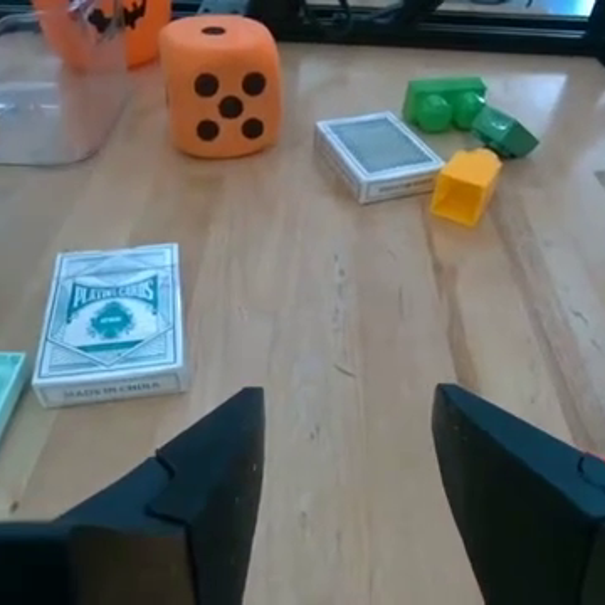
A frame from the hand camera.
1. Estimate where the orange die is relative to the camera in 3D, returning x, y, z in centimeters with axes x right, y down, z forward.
-5.1, -15.0, 37.1
